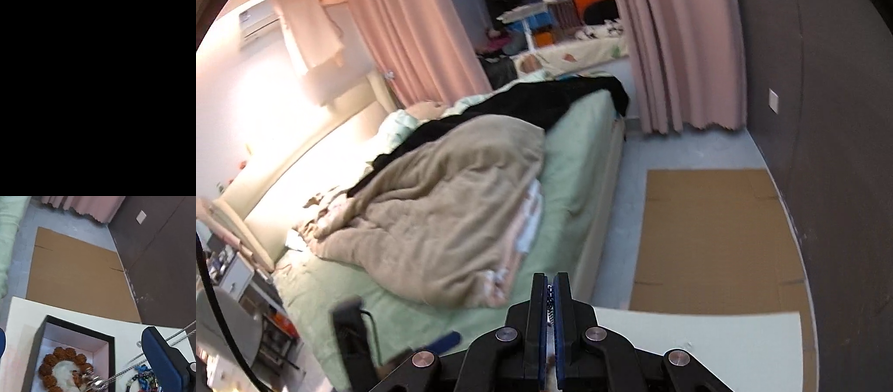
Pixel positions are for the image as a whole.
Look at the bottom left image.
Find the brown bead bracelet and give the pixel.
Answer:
(51, 379)

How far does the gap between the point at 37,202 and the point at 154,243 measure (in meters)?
1.07

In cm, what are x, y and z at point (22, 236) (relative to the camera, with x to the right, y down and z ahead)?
(-48.2, -37.0, 107.7)

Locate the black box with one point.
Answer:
(38, 356)

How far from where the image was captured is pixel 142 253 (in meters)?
1.26

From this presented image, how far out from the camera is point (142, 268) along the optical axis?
48.22 inches

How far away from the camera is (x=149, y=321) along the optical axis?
42.15 inches

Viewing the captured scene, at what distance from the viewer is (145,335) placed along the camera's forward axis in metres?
0.11

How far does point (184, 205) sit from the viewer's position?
953 millimetres

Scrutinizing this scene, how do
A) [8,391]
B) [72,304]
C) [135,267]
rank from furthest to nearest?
1. [135,267]
2. [72,304]
3. [8,391]

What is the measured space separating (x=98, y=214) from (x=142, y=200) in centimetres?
44.8

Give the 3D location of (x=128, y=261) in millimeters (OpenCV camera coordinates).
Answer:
(231, -242, 1390)

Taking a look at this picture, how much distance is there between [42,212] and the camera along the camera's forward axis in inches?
54.31

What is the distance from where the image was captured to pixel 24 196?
541mm

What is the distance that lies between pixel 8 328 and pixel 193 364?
246 millimetres

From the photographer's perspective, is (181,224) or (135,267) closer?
(181,224)

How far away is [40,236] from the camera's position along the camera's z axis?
1.16 meters

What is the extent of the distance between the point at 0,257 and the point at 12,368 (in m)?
0.23

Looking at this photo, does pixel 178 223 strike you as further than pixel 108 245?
No
